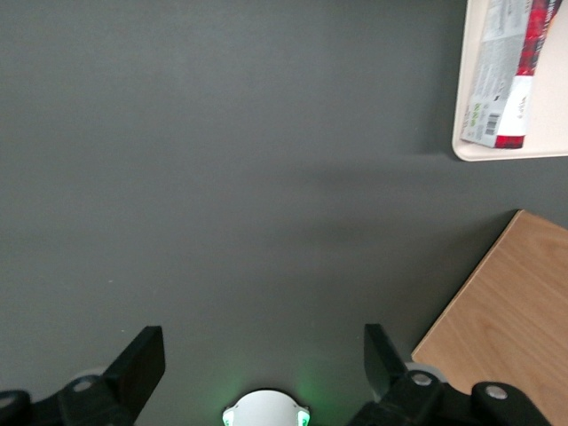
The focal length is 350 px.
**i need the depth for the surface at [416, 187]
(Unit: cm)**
58.1 cm.

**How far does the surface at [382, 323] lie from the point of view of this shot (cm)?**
68.0 cm, roughly.

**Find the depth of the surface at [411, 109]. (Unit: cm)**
53.5 cm.

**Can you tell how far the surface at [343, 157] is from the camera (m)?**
Roughly 0.561 m.

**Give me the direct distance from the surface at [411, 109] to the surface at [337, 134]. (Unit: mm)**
120 mm

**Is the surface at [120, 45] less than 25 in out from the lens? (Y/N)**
Y

